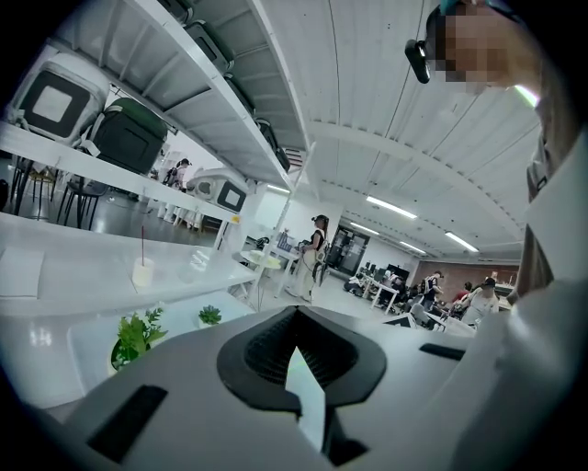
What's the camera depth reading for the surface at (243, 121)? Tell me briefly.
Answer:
Close to 0.47 m.
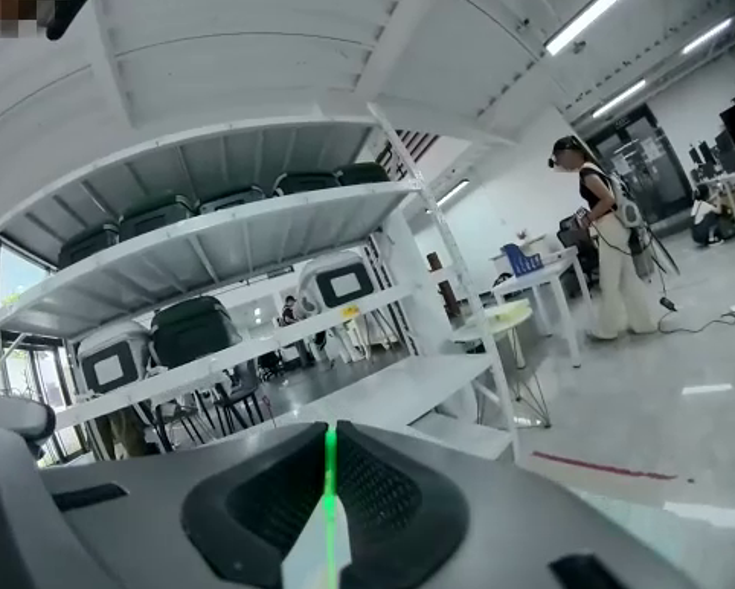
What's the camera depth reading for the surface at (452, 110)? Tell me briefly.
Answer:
Close to 2.52 m.
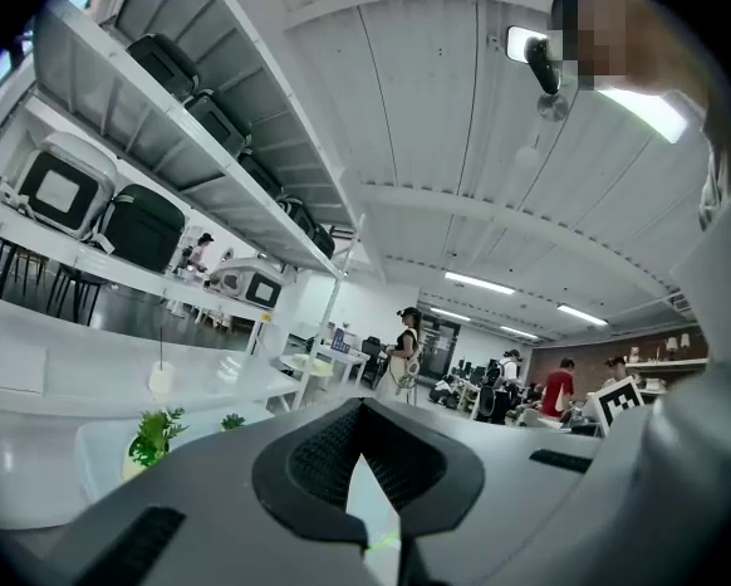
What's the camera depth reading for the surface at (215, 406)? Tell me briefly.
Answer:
Close to 0.56 m.
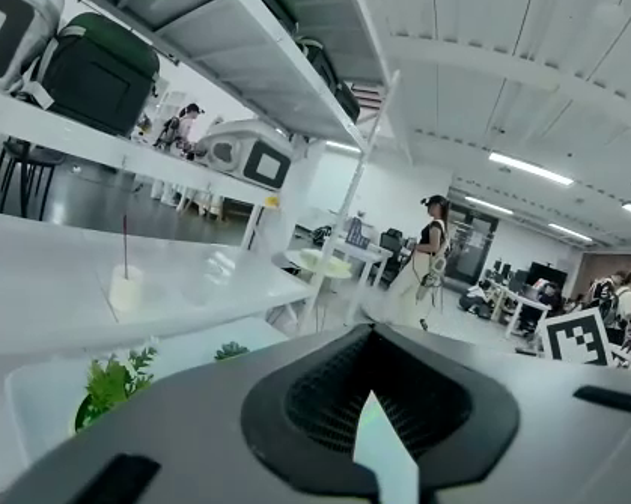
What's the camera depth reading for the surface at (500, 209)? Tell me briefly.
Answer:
Close to 3.60 m.
